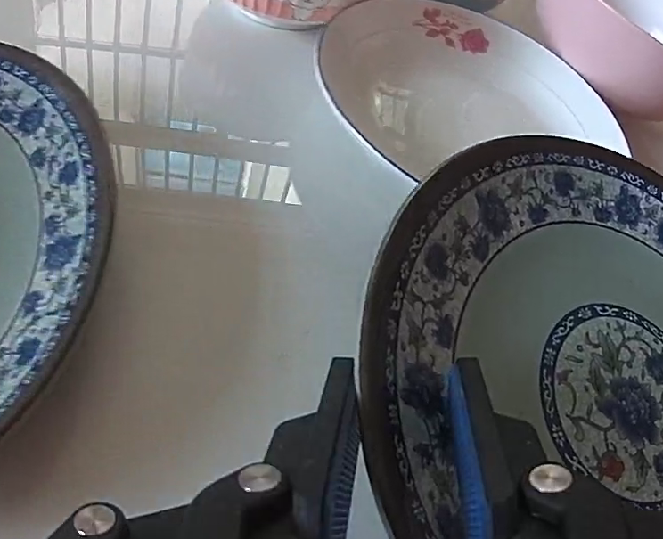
The spot at 271,232 is at a depth of 21.3 centimetres.
The distance between the lens and the spot at 294,465 is 8.7 centimetres.
The spot at 359,433 appears at a camera distance of 11.0 centimetres.
